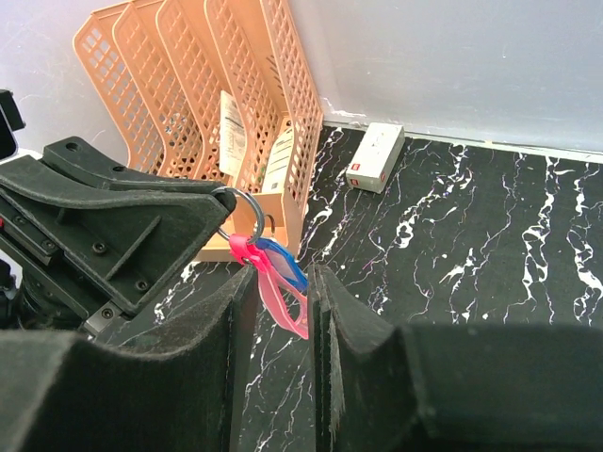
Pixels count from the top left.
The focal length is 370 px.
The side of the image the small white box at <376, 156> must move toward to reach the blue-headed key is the left.
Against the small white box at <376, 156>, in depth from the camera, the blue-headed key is closer.
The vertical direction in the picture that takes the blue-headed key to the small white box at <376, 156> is up.
